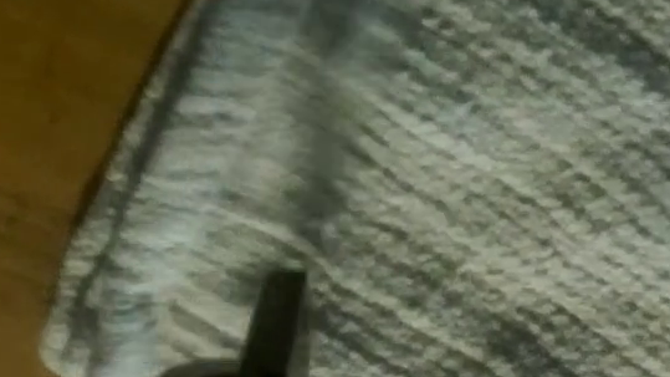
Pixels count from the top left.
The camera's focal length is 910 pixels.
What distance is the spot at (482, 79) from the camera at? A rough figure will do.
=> About 16cm.
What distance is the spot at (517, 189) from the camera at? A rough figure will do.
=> About 16cm.
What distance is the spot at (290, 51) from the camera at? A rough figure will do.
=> About 16cm.
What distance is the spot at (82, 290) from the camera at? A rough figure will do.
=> About 18cm.
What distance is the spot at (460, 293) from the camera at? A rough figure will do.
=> About 17cm.
